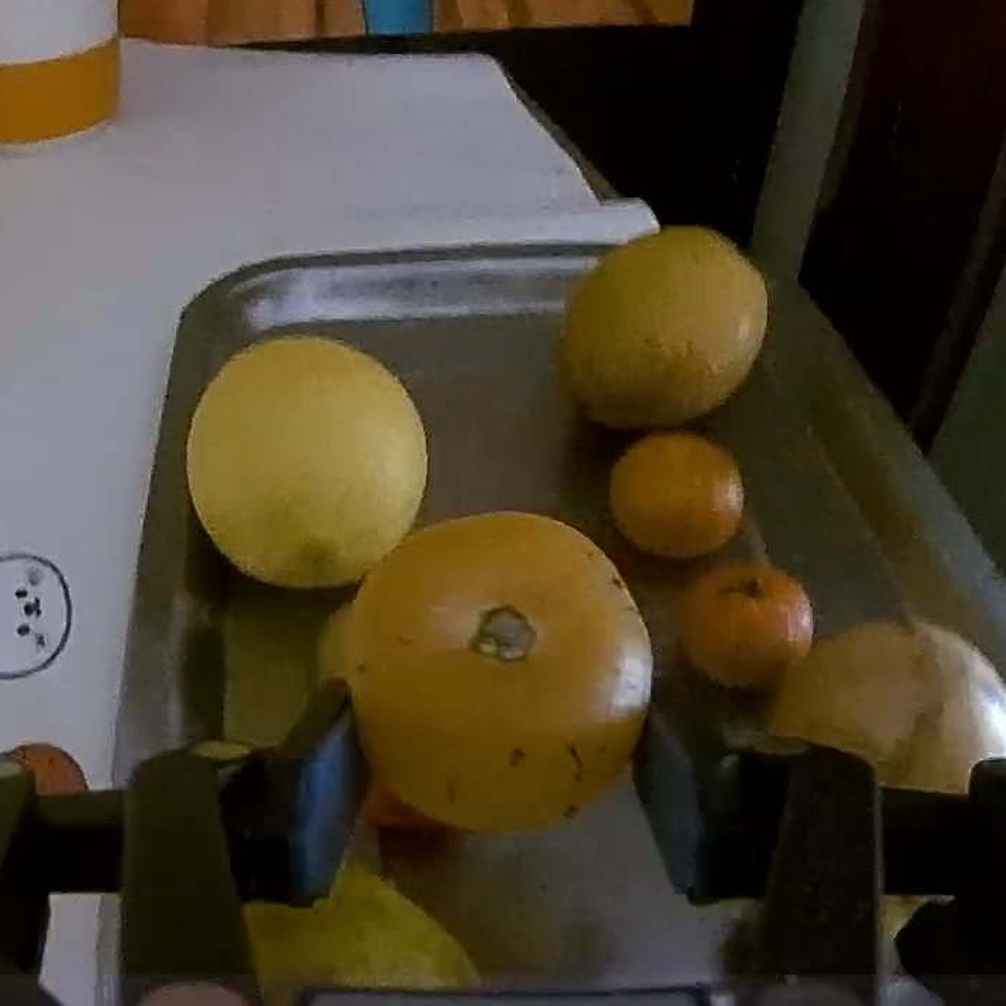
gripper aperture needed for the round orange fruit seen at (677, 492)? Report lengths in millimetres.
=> Best guess: 33 mm.
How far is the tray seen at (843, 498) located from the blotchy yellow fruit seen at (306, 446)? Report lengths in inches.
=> Straight line: 6.0 in.
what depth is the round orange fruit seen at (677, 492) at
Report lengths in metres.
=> Close to 0.254 m.
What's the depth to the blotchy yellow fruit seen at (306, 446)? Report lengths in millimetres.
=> About 226 mm from the camera.
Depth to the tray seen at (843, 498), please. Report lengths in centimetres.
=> It's roughly 28.7 cm from the lens.
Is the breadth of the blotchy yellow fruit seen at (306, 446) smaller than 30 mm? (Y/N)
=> N
